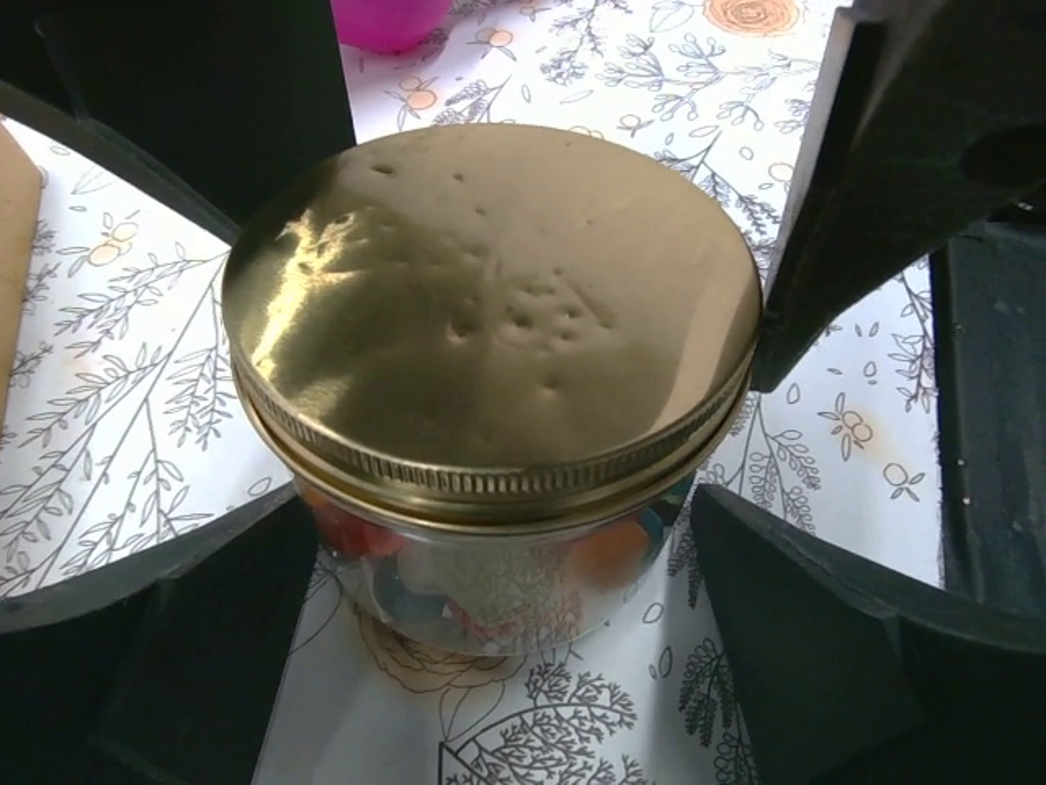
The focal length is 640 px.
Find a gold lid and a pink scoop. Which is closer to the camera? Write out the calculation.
Gold lid: at (481, 318), depth: about 8.7 cm
Pink scoop: at (376, 25), depth: about 21.9 cm
Comparison: 8.7 < 21.9
Closer: gold lid
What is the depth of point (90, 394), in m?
0.17
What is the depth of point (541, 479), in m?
0.07
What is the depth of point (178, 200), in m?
0.10
